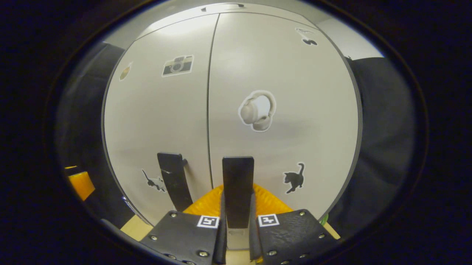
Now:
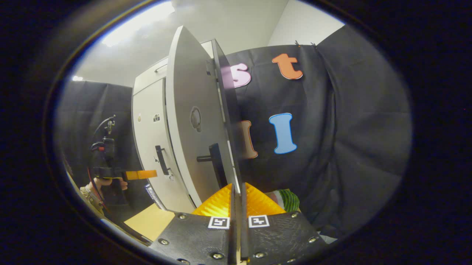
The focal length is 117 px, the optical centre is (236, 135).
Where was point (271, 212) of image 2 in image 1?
on the gripper
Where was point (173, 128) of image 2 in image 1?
moved
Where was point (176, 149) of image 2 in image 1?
moved
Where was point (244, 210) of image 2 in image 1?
on the gripper
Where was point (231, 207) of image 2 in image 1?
on the gripper
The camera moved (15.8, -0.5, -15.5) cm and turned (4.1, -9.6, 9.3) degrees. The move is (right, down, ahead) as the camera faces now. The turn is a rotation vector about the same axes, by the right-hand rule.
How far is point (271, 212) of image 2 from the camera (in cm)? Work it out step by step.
Same point in image 1: it moves with the camera, so can't triangulate
Depth by eye ≈ 7.0 cm
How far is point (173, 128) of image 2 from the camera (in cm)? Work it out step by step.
Same point in image 1: it moved, so can't triangulate
Depth by eye ≈ 10.7 cm
